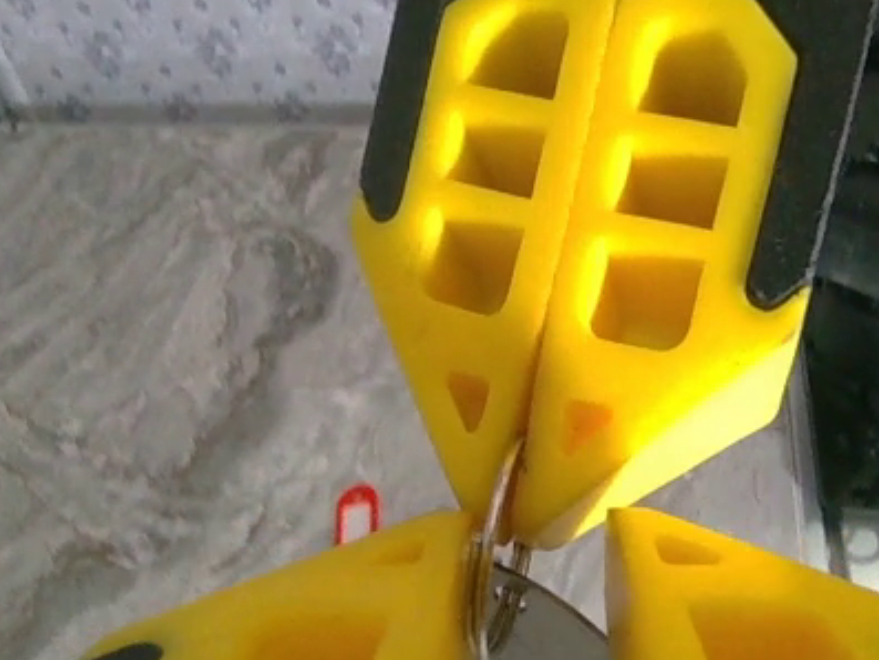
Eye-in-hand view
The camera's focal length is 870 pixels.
> Compute the lateral displacement of the key near [488, 585] from the center of the fingertips. Measure in inches. Count left as positive.
+0.2
